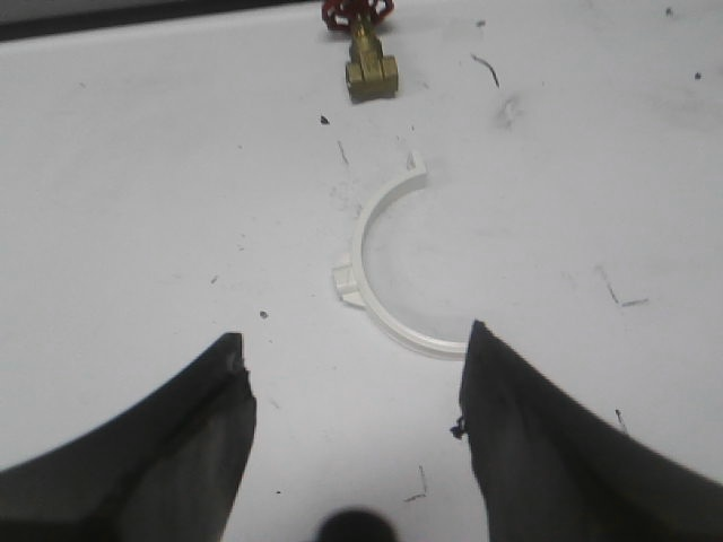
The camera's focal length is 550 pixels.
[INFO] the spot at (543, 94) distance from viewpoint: 0.394m
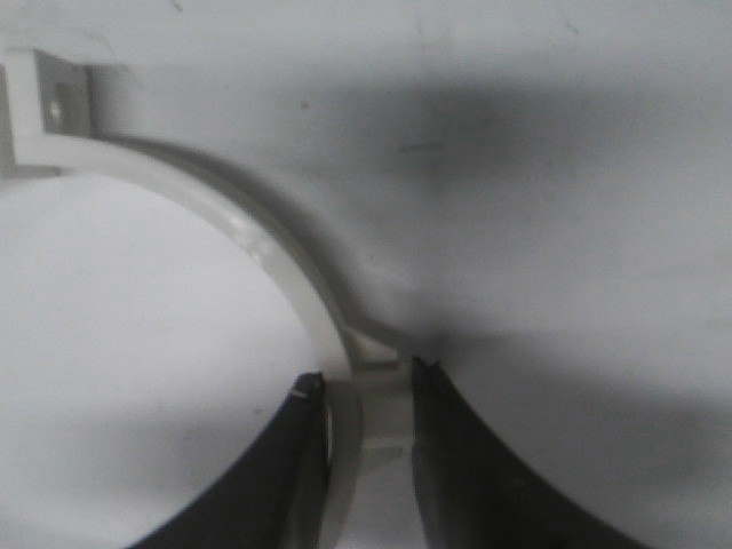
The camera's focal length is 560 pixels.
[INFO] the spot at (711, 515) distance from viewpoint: 0.143m
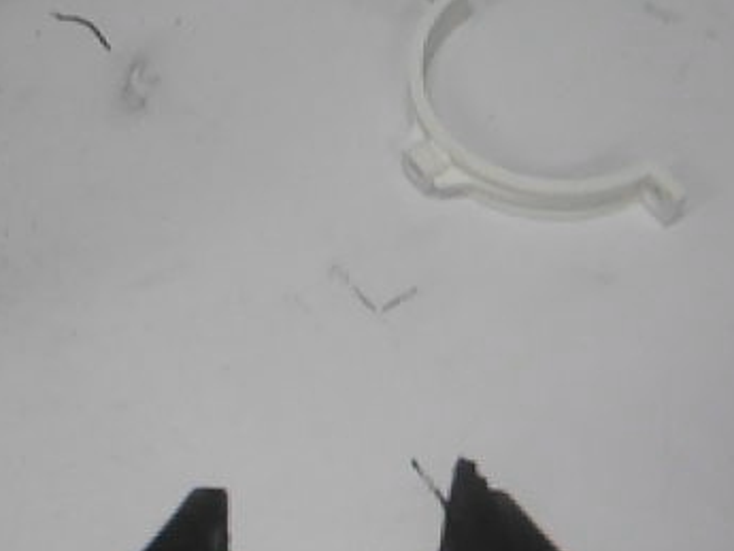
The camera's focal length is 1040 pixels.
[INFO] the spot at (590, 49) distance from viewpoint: 0.450m
